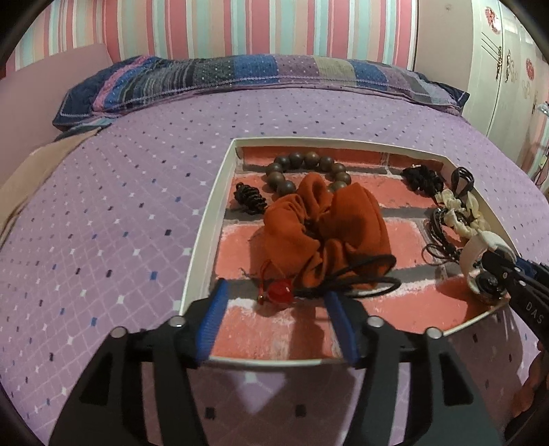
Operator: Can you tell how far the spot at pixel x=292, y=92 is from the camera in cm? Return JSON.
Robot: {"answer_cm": 61.5}
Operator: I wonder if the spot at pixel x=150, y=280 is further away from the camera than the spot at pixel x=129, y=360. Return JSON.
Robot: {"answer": true}
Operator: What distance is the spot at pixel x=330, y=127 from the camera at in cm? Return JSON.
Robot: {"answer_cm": 36.1}
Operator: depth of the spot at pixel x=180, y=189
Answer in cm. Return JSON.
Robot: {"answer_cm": 23.7}
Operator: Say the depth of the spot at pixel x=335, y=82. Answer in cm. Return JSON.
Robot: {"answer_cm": 68.0}
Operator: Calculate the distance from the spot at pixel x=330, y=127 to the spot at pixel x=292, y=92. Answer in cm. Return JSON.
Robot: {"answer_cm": 37.1}
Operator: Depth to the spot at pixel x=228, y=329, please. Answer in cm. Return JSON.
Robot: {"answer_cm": 12.7}
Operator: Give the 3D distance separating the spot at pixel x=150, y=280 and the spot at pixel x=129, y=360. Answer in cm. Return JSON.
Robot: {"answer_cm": 11.3}
